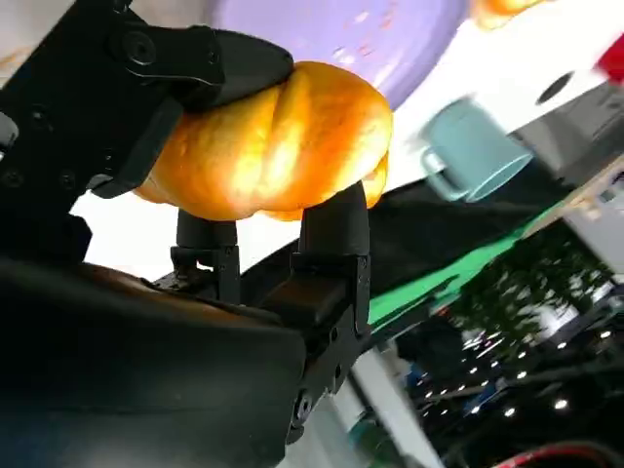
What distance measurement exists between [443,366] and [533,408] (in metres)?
2.784

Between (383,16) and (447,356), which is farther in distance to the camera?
(447,356)

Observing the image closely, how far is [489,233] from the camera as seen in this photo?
0.842 m

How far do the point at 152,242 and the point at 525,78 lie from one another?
0.460 meters

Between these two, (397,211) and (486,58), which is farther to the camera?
(397,211)

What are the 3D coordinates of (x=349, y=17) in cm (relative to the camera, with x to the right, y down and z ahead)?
(2.3, -13.7, 23.4)

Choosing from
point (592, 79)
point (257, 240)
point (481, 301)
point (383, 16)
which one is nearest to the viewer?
point (383, 16)

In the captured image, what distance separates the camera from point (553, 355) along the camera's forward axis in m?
4.686

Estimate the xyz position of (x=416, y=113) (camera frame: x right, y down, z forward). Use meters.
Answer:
(0.107, -0.128, 0.391)

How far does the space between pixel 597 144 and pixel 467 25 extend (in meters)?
1.474

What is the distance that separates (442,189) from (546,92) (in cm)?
26.6

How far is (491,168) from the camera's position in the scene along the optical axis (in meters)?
0.388

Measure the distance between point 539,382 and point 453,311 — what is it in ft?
7.360

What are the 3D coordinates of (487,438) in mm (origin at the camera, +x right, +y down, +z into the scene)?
(2254, 2580, 4860)

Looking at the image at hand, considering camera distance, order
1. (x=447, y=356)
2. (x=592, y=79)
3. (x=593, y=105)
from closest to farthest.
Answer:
(x=592, y=79) < (x=593, y=105) < (x=447, y=356)

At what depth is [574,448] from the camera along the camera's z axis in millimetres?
4348

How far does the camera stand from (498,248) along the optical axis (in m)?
0.948

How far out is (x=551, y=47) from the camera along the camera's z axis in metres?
0.425

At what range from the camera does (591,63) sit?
1.748 ft

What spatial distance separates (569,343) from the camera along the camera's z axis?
15.176 feet

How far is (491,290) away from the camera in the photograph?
3.369 m

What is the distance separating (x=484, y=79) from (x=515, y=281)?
333.0cm

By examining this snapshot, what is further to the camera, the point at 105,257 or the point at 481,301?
the point at 481,301
